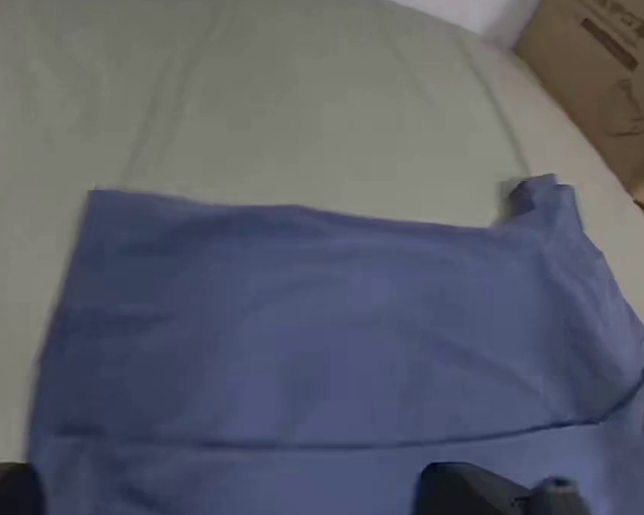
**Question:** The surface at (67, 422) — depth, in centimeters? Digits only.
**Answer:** 21.4

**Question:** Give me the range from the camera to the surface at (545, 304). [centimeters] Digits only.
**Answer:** 44.0

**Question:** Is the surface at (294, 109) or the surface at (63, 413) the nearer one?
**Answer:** surface at (63, 413)

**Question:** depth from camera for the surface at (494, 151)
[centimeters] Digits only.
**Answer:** 61.0

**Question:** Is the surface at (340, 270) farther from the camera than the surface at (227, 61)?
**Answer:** No

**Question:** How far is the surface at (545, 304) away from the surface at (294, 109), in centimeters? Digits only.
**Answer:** 35.6

